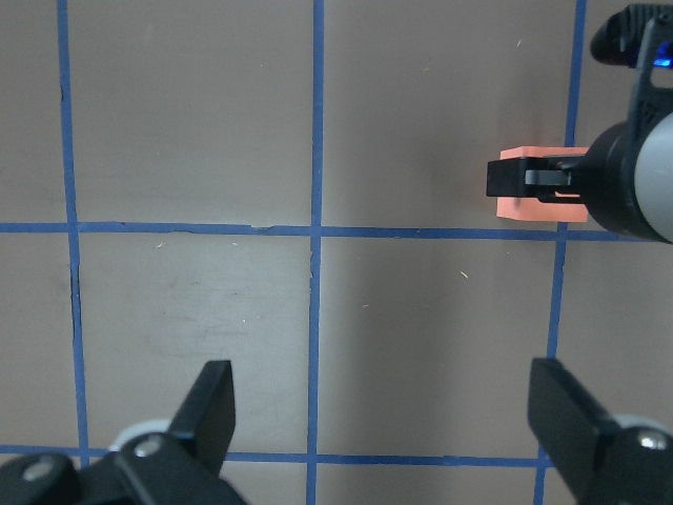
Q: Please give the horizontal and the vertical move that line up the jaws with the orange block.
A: right 13.1 cm / up 1.9 cm
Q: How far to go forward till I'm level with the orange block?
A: approximately 26.6 cm
